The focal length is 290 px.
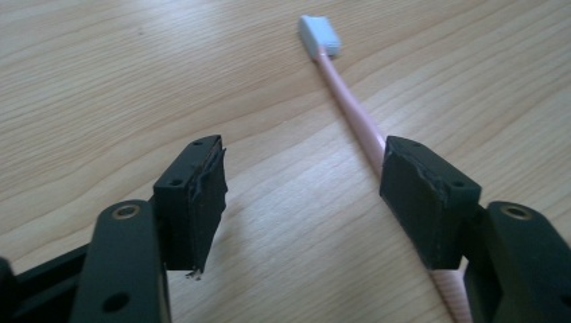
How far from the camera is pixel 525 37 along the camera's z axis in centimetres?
18.6

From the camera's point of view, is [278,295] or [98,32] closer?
[278,295]

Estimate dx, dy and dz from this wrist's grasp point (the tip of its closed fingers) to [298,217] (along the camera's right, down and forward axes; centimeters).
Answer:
(-0.4, 2.3, 1.8)

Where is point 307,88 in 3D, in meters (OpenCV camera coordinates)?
(0.012, -0.040, 0.160)

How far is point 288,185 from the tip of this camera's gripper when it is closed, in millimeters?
27

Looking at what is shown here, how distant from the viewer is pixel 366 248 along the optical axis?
12.5 cm

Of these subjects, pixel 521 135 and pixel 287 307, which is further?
pixel 521 135

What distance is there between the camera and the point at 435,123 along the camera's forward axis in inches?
6.08

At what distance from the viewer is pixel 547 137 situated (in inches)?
6.07

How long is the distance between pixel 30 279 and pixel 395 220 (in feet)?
0.408

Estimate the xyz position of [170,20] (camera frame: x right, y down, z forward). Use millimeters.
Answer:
(-70, -86, 177)

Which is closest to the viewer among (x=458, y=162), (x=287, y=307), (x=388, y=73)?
(x=287, y=307)

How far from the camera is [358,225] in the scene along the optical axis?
12.9 cm

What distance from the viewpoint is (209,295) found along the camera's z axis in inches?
4.51

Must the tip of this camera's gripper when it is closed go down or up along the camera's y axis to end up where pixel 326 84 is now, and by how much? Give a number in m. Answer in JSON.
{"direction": "up", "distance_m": 0.045}

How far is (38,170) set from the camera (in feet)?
0.435

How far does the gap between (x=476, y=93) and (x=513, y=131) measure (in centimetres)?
2.8

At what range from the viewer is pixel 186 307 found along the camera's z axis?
112mm

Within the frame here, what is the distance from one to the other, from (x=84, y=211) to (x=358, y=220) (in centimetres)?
12.0

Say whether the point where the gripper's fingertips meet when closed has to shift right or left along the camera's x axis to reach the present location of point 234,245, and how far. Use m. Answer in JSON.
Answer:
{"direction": "left", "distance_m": 0.031}

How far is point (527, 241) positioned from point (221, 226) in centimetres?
10.3

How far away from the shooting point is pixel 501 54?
17.8cm

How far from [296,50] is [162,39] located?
3.11 inches

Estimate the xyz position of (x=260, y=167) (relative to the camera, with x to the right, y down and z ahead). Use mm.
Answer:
(-12, 3, 139)

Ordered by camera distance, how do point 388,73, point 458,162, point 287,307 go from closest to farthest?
1. point 287,307
2. point 458,162
3. point 388,73

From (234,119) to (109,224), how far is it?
91 millimetres

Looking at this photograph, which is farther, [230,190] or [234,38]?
[234,38]
